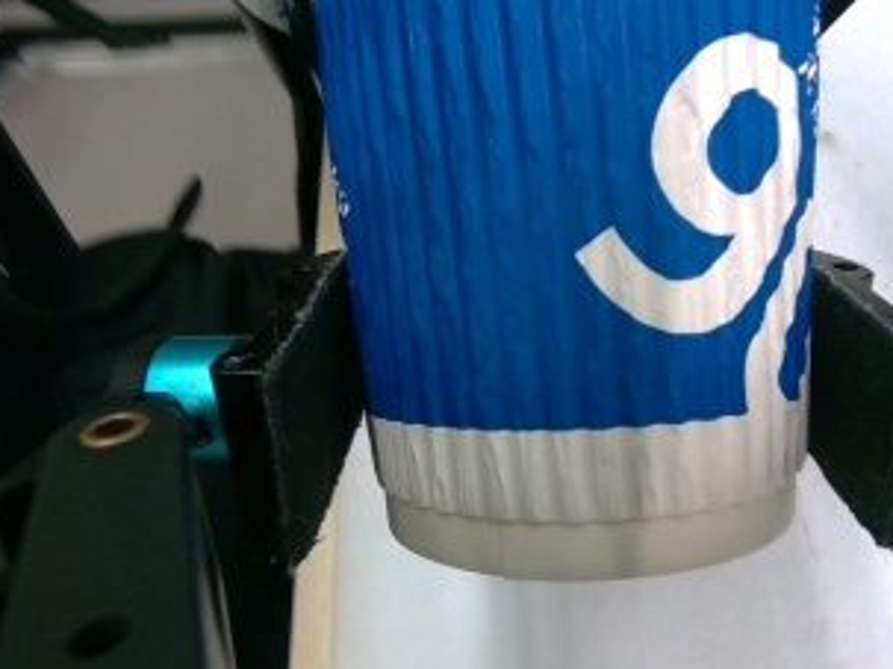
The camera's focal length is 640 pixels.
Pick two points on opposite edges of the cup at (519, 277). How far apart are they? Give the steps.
Real span ≈ 6.0 cm
Endpoints: (349, 277), (809, 277)
Span in the image = 809 − 349 = 460 px
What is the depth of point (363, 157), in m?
0.077
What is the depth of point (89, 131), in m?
1.322
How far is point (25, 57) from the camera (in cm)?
144.8
